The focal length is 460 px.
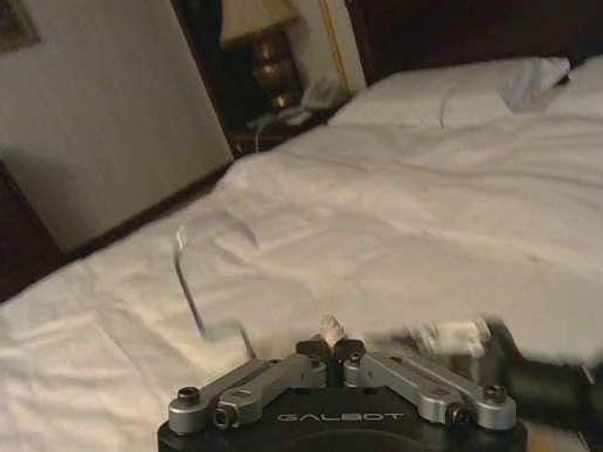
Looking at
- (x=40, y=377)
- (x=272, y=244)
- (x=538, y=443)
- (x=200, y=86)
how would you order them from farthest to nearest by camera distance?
(x=200, y=86)
(x=272, y=244)
(x=40, y=377)
(x=538, y=443)

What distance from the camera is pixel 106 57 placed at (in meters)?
3.260

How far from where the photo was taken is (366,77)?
7.560 ft

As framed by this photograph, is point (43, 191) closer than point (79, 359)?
No

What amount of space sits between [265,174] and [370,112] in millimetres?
560

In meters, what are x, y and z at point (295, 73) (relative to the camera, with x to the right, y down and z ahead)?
(-0.032, -0.879, 2.674)

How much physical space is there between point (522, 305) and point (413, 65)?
5.351 ft

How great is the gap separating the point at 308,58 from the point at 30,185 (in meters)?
2.027

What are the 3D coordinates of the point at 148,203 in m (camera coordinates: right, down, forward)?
(-1.205, -0.174, 3.608)

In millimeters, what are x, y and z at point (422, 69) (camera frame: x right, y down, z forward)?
(544, -705, 2074)

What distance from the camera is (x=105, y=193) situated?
338.5 centimetres

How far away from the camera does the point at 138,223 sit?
3548 millimetres

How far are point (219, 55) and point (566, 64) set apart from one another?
2.596 m

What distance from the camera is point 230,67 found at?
11.643 feet

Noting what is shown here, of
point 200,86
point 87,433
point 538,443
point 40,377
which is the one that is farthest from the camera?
point 200,86

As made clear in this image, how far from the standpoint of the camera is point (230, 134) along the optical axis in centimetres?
263.3

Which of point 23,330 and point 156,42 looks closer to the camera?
point 23,330

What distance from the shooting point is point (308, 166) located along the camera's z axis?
1456 millimetres

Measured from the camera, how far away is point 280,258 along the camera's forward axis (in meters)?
1.114

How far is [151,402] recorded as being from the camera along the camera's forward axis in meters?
0.778

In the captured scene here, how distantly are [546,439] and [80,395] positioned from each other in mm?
794

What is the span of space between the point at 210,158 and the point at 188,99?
1.655 feet
